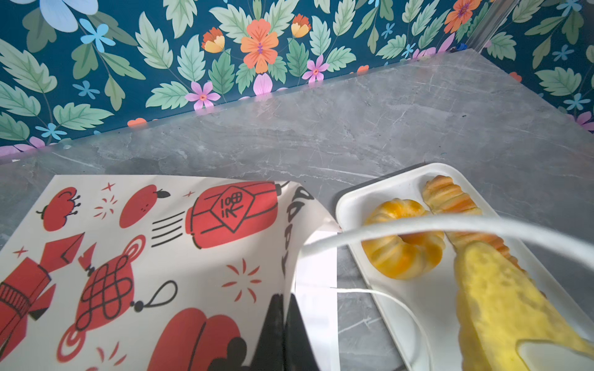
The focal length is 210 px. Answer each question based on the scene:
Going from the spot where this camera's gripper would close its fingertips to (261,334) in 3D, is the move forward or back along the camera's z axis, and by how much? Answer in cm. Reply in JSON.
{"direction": "back", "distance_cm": 2.1}

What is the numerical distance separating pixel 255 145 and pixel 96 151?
0.857 feet

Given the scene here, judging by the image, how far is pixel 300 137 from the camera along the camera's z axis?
372mm

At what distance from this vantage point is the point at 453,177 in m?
0.33

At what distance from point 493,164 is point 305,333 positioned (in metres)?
0.46

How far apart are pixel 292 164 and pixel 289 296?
0.877ft

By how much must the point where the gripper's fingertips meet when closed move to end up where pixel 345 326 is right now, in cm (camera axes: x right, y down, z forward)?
(7.0, 9.5, 14.1)

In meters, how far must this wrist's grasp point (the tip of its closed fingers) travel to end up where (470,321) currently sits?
0.16

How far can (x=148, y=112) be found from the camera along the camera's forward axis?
0.39 meters

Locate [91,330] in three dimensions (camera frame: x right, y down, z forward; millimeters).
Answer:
(-153, 105, 164)

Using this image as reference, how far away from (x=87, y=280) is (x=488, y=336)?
0.32 m

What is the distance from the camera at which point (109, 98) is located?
34.9cm

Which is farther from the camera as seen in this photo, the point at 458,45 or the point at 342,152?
the point at 458,45

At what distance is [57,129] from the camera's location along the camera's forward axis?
353 mm

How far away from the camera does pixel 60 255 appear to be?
208 mm

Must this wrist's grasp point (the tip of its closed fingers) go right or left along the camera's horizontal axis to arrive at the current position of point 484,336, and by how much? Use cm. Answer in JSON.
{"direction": "right", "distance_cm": 14.2}

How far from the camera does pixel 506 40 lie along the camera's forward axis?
1.700 ft

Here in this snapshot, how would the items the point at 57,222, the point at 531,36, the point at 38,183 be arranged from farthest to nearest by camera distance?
the point at 531,36
the point at 38,183
the point at 57,222

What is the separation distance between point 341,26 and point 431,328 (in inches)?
18.85

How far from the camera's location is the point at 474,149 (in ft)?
1.21

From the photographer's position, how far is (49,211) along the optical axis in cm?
23.8

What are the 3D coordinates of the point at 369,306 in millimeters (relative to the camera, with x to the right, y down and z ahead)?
(101, 132, 246)

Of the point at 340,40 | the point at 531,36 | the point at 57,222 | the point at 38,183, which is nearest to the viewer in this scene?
the point at 57,222

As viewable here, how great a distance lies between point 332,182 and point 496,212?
248mm

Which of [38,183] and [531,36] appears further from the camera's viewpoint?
[531,36]

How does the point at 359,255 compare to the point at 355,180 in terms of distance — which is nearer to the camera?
the point at 359,255

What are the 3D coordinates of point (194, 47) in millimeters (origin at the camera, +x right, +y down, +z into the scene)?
(-148, -217, 341)
